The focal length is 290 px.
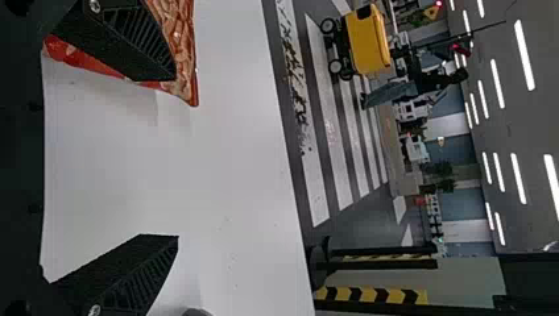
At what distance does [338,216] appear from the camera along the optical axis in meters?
2.99

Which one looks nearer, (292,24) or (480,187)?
(292,24)

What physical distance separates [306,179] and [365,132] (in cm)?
279.9

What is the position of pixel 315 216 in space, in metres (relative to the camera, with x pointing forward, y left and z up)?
(2.495, -0.276, -0.521)

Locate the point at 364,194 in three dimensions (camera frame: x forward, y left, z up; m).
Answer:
(4.112, -1.156, -0.538)

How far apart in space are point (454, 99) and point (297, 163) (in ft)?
40.04

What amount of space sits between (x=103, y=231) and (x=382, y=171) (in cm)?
582.9

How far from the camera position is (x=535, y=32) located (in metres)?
4.35

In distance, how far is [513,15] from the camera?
503.3cm

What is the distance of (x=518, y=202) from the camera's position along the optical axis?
23.287 ft

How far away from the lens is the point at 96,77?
269 mm

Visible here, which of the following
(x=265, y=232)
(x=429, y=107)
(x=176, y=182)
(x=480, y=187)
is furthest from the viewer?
(x=480, y=187)

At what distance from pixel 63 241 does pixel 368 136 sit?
5057mm

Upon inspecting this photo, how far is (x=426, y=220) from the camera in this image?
12170 millimetres

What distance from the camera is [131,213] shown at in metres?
0.28

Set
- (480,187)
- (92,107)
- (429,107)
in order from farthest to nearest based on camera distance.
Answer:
(480,187), (429,107), (92,107)

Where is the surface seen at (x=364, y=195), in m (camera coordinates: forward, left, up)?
(4.096, -1.152, -0.555)

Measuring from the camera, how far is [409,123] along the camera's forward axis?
938.2 cm

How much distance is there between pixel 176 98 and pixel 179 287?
0.22m

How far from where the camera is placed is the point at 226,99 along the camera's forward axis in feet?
1.45

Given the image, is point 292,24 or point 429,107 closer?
point 292,24

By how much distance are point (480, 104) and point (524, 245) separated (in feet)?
14.73

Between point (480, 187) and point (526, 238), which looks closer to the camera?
point (526, 238)
